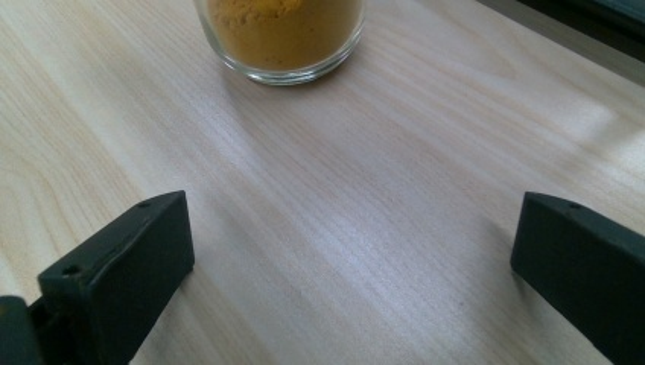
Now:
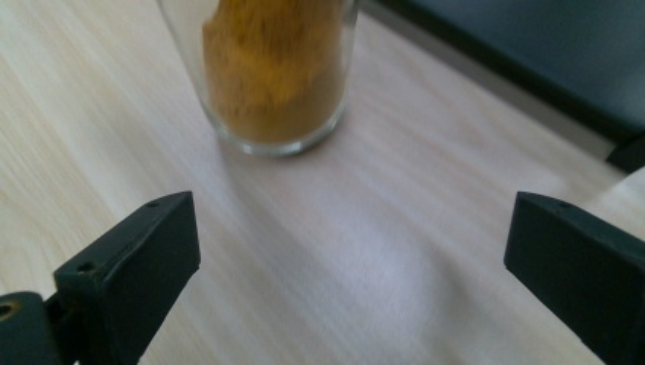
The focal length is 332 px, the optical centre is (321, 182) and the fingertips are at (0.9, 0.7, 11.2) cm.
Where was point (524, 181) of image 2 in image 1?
[564, 111]
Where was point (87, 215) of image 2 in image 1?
[79, 151]
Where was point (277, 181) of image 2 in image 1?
[288, 113]
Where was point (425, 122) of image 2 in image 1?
[449, 54]
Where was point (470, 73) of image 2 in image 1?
[498, 3]
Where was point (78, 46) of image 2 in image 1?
out of view
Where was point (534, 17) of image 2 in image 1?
out of view
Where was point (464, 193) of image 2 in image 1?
[497, 125]
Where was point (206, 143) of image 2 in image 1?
[208, 76]
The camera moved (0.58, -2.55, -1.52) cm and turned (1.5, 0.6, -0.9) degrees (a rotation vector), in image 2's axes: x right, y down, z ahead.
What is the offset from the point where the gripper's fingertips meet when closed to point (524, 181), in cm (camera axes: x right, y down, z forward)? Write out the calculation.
In image 1: (564, 111)
Lens distortion: small
Without the rotation = (564, 111) rotated by (-1.5, -0.6, 0.9) degrees = (558, 124)
Parallax in y = 124 - 181 = -57 px
Pixels from centre = 124 - 182 = -58 px
Depth = (focal length * move down - pixels from centre * move ahead) / parallax = (332 * (-2.55) - (-58) * (-1.52)) / (-57) = (-846.6 - 88.16) / (-57) = -934.76 / (-57) = 16.4 cm
Right of the camera = (x - centre x) * depth / focal length = (524 - 321) * 16.4 / 332 = 10.0 cm
Down from the camera = (y - centre y) * depth / focal length = (181 - 182) * 16.4 / 332 = 0.0 cm
Offset = (right, down, depth) - fingertips = (10.0, 0.0, 16.4) - (0.9, 0.7, 11.2) = (9.1, -0.7, 5.2) cm
Would closing now pinch that exact spot? no
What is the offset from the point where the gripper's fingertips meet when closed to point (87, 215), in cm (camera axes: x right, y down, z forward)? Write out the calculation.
In image 1: (79, 151)
Lens distortion: small
Without the rotation = (79, 151) rotated by (-1.5, -0.6, 0.9) degrees = (75, 156)
Parallax in y = 156 - 215 = -59 px
Pixels from centre = 156 - 182 = -26 px
Depth = (focal length * move down - pixels from centre * move ahead) / parallax = (332 * (-2.55) - (-26) * (-1.52)) / (-59) = (-846.6 - 39.52) / (-59) = -886.12 / (-59) = 15.0 cm
Right of the camera = (x - centre x) * depth / focal length = (87 - 321) * 15.0 / 332 = -10.6 cm
Down from the camera = (y - centre y) * depth / focal length = (215 - 182) * 15.0 / 332 = 1.5 cm
Offset = (right, down, depth) - fingertips = (-10.6, 1.5, 15.0) - (0.9, 0.7, 11.2) = (-11.5, 0.8, 3.8) cm
Would closing now pinch that exact spot? no
